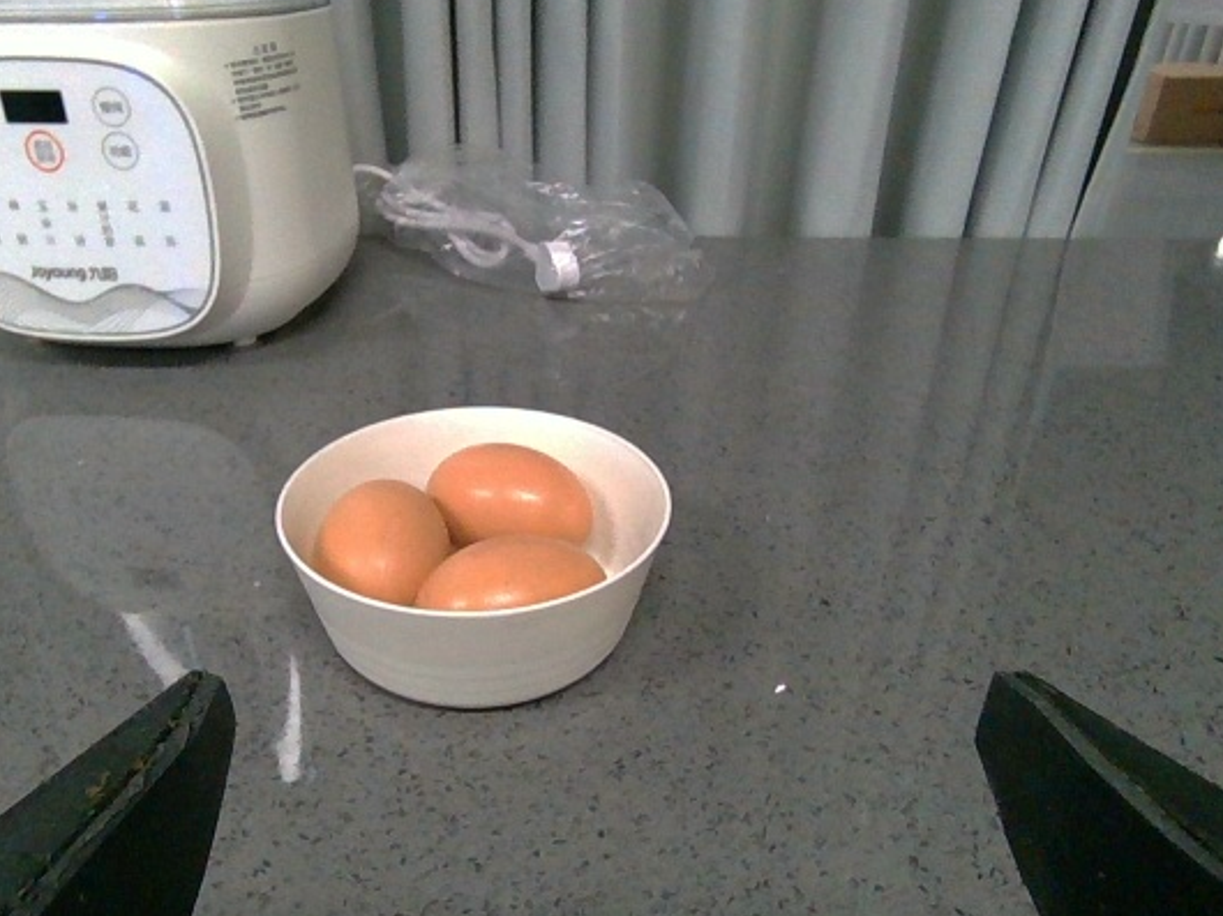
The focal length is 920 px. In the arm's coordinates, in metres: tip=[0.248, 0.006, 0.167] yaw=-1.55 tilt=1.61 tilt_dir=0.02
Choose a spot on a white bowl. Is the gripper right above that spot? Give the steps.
White bowl: at (448, 658)
Going straight down, the gripper lands: below the image
Offset right in the image: about -0.028 m
Offset up in the image: about 0.116 m
Image right, in the arm's axes = (cos(yaw), sin(yaw)) = (cos(-1.55), sin(-1.55)) = (0.021, -1.000)
Image up, in the arm's axes = (-sin(yaw), cos(yaw)) = (1.000, 0.021)
Move = offset right * image right + offset up * image up = -0.028 * (0.021, -1.000) + 0.116 * (1.000, 0.021) = (0.115, 0.030) m
Goal = tip + move = (0.248, 0.006) + (0.115, 0.030) = (0.363, 0.036) m
Length of the move = sqrt(0.115^2 + 0.030^2) = 0.119 m
Lined up (within 0.02 m)? 0.119 >= 0.02, so no
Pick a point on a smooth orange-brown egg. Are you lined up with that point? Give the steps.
Smooth orange-brown egg: at (494, 490)
Going straight down, the gripper lands: below the image
Offset right in the image: about -0.017 m
Offset up in the image: about 0.186 m
Image right, in the arm's axes = (cos(yaw), sin(yaw)) = (cos(-1.55), sin(-1.55)) = (0.021, -1.000)
Image up, in the arm's axes = (-sin(yaw), cos(yaw)) = (1.000, 0.021)
Move = offset right * image right + offset up * image up = -0.017 * (0.021, -1.000) + 0.186 * (1.000, 0.021) = (0.186, 0.021) m
Goal = tip + move = (0.248, 0.006) + (0.186, 0.021) = (0.434, 0.027) m
Length of the move = sqrt(0.186^2 + 0.021^2) = 0.187 m
Lined up (within 0.02 m)? 0.187 >= 0.02, so no
